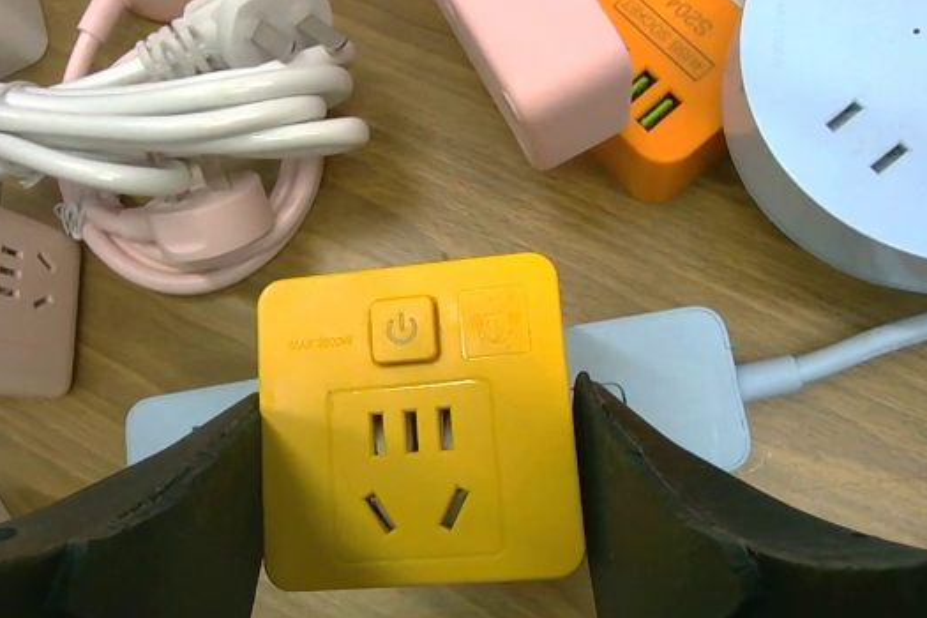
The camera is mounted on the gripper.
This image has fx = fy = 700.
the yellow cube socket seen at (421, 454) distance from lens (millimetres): 121
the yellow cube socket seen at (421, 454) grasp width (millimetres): 54
